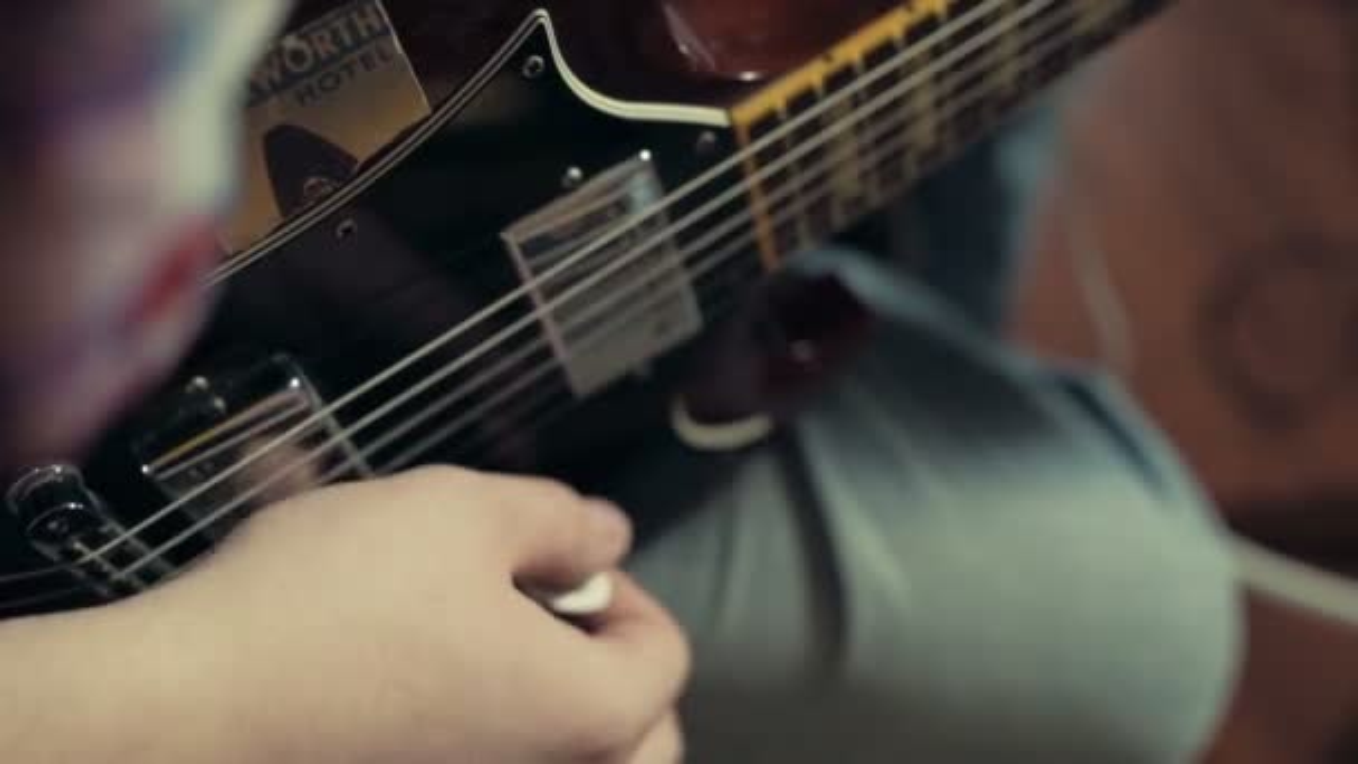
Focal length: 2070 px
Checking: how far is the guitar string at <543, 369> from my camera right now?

51.9cm

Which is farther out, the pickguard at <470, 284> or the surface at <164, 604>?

The pickguard at <470, 284>

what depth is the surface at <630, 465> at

58.4cm

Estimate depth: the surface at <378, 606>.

43.5cm

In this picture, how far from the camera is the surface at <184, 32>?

37.7cm

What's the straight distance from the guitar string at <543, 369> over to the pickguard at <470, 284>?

3.9cm

